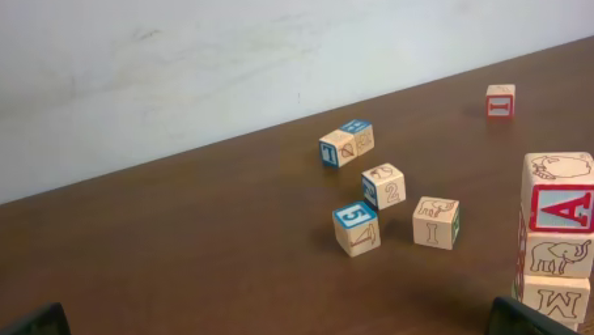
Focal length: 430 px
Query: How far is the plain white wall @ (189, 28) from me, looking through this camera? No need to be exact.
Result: 56 cm.
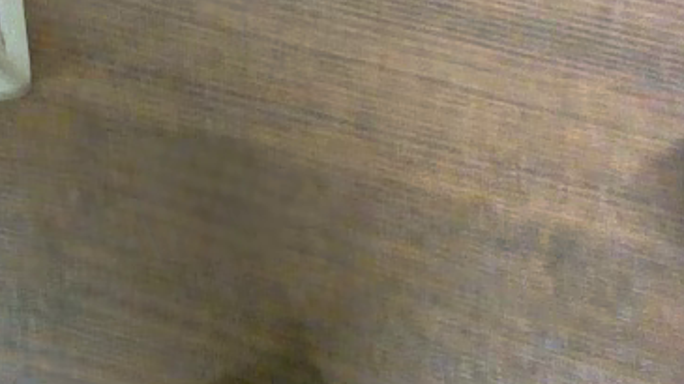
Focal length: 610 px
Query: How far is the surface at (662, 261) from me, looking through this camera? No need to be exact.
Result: 13 cm.
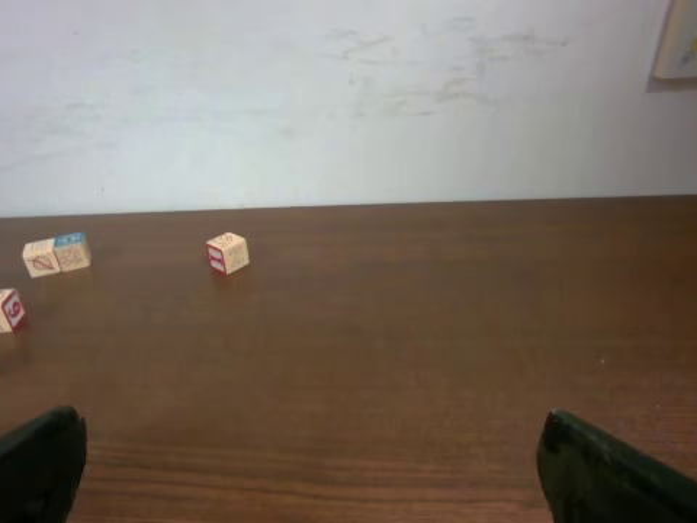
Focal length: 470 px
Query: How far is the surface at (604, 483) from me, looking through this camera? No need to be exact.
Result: 8 cm.
